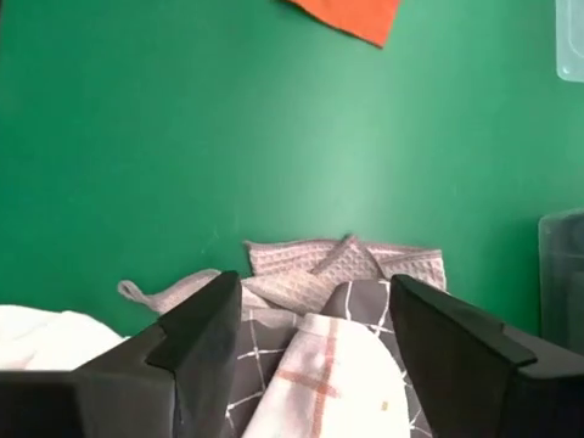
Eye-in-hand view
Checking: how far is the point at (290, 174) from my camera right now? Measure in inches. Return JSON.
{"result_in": 13.9}
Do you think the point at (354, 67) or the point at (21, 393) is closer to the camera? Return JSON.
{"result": "point at (21, 393)"}
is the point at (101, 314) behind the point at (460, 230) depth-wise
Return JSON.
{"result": false}
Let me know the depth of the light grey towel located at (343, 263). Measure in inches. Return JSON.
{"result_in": 13.5}
